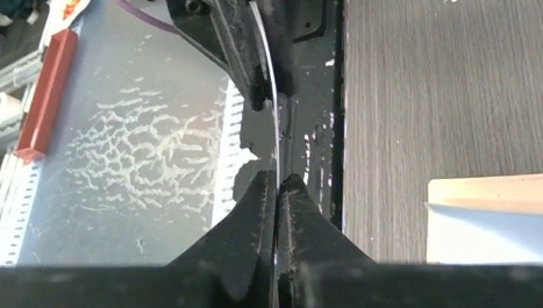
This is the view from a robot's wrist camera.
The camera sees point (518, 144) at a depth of 0.328 metres.
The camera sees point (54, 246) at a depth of 0.615 metres.
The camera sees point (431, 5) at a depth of 0.406 metres.
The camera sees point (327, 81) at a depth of 0.445 metres.
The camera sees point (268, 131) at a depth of 0.464 metres.
